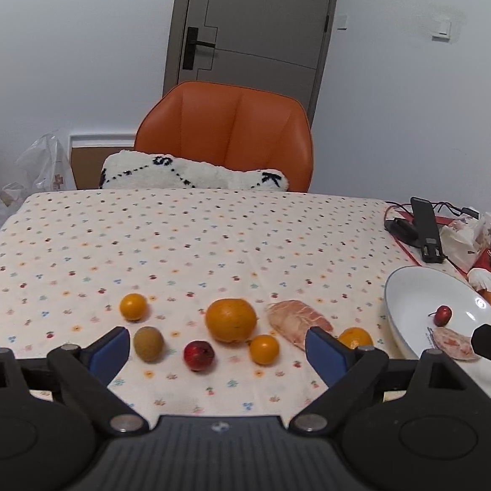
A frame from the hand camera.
Query: Suppose the image is a map with north at the top. Is the red fruit at x=199, y=355 north of the orange chair at x=227, y=131?
A: yes B: no
Result: B
Query: In a camera coordinate system whose z axis points into the scene, would the orange chair at x=227, y=131 sit at a higher z than the kiwi at x=149, y=344?
A: no B: yes
Result: B
Query: Compared with the orange chair at x=227, y=131, does the red fruit at x=199, y=355 need the focus ring turned more toward minimum focus?
A: no B: yes
Result: B
Query: For someone being photographed and looking back at this camera, is the kiwi at x=149, y=344 on their right or left?
A: left B: right
Result: B
Query: Two claims: the kiwi at x=149, y=344 is to the left of the orange chair at x=227, y=131, or the kiwi at x=149, y=344 is to the right of the orange chair at x=227, y=131, from the camera's view. Which direction appears in the true claim: right or left?
A: left B: right
Result: A
